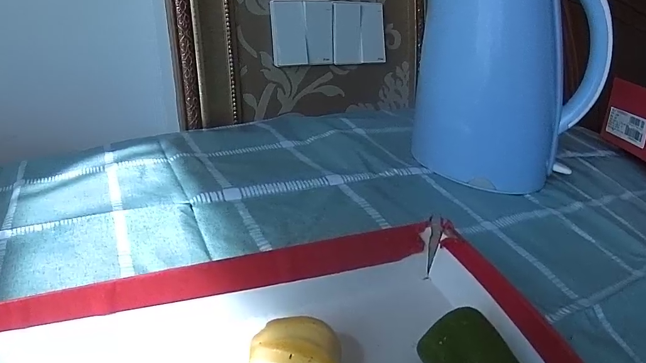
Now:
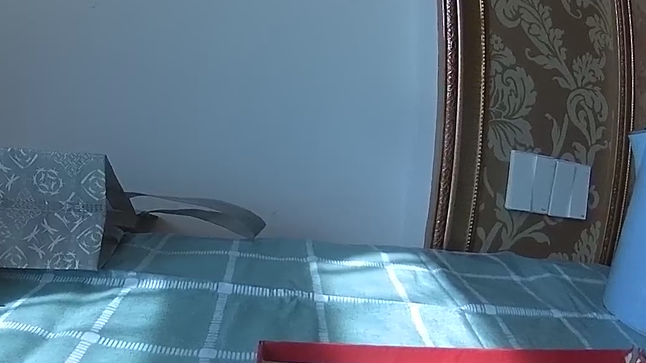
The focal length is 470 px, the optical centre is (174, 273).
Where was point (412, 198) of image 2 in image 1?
[160, 80]
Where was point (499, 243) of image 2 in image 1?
[277, 107]
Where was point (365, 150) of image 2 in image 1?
[92, 41]
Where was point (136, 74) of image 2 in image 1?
out of view
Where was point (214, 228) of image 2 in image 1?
out of view
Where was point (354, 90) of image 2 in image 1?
out of view
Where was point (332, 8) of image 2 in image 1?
out of view
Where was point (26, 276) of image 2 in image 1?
out of view
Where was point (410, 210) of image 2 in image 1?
[160, 93]
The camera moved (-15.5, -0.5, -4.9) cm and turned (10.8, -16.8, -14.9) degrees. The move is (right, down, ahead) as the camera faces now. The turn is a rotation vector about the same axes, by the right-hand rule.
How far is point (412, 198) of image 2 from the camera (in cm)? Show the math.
Same point in image 1: (160, 80)
Lens distortion: too large to triangulate
Depth ~ 63.9 cm
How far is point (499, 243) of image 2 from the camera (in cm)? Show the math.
Same point in image 1: (277, 107)
Lens distortion: too large to triangulate
Depth ~ 58.6 cm
